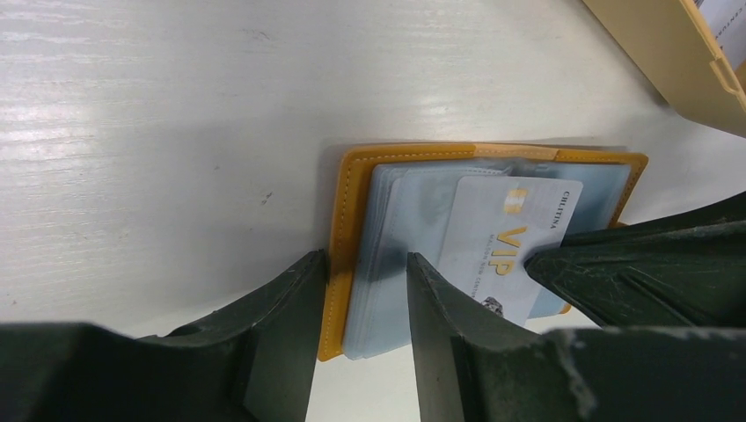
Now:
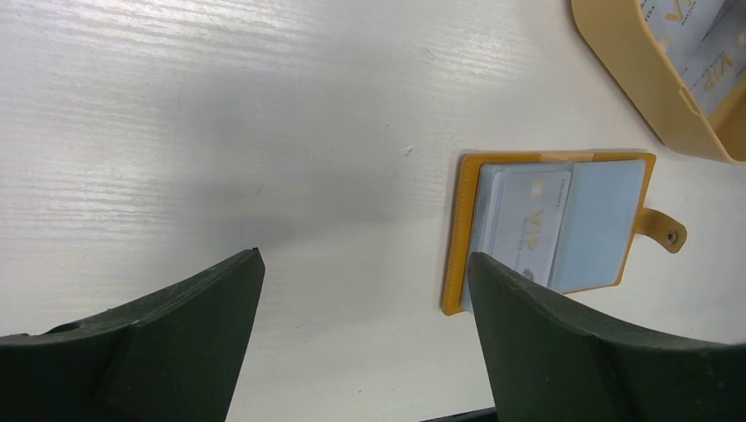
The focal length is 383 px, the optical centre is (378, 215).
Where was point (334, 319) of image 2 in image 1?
hidden
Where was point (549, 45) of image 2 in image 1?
out of view
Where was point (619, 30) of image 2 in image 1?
out of view
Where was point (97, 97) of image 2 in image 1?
out of view
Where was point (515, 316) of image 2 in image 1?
on the gripper
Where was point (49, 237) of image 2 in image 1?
out of view
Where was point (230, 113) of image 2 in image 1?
out of view
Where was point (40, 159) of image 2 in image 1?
out of view
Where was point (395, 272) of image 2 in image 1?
hidden
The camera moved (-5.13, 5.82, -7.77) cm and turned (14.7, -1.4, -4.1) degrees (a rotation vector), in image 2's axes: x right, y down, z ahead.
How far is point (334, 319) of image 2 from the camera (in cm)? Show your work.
In image 1: hidden, so can't triangulate
Depth ≈ 22.2 cm
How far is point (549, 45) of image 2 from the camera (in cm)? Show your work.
In image 1: out of view, so can't triangulate
Depth ≈ 21.3 cm
